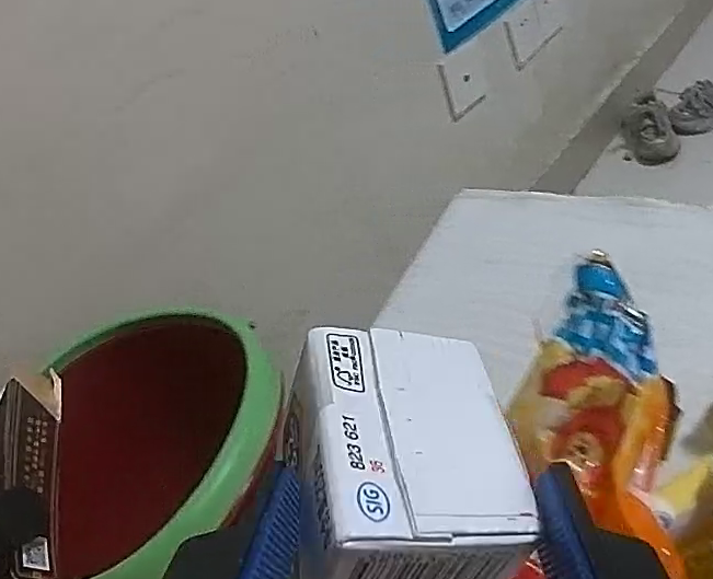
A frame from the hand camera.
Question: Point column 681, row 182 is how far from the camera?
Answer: 1120 mm

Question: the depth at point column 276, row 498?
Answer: 110 mm

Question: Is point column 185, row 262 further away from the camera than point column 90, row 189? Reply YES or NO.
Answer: YES

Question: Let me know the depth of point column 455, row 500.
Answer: 109 mm

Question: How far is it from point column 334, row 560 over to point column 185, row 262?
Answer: 610 mm

